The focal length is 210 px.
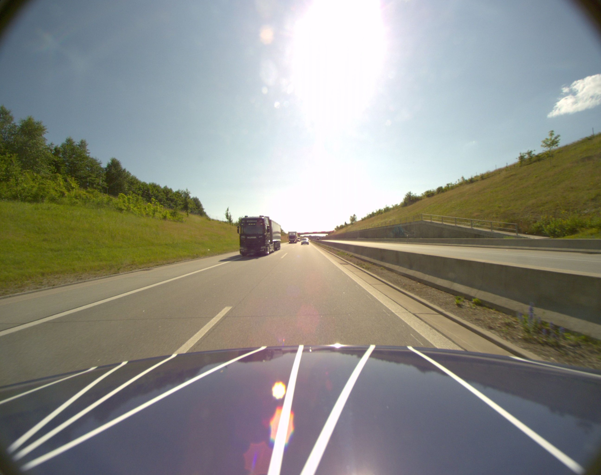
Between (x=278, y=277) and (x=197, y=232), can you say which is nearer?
(x=278, y=277)

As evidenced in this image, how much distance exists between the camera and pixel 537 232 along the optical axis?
19.0 meters

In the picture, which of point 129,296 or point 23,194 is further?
point 23,194

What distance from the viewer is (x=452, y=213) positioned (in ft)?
110

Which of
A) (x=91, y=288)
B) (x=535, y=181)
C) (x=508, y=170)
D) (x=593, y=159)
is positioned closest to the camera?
(x=91, y=288)

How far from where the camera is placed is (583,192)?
62.5 ft

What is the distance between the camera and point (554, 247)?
46.0 feet

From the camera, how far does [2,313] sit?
5.42 m

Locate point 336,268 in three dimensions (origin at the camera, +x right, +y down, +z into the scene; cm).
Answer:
(179, 147, 1098)

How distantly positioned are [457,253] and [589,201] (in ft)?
45.6

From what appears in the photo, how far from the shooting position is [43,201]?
1664 centimetres

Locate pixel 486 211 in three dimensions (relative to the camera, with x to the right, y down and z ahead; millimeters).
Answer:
(23974, -3682, 27427)

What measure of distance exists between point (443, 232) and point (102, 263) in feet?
113

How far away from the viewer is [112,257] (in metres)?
13.1

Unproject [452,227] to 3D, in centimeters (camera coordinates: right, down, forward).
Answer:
(1889, -155, 2635)

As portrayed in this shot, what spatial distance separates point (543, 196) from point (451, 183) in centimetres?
3827

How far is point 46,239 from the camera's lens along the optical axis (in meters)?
12.4

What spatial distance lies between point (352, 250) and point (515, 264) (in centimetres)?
857

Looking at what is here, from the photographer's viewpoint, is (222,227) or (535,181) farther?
(222,227)

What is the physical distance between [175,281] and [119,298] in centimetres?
252

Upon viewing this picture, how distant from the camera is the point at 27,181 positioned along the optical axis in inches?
712

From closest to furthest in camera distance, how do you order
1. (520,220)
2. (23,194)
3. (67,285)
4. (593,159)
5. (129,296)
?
(129,296) < (67,285) < (23,194) < (520,220) < (593,159)

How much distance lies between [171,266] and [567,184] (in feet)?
129
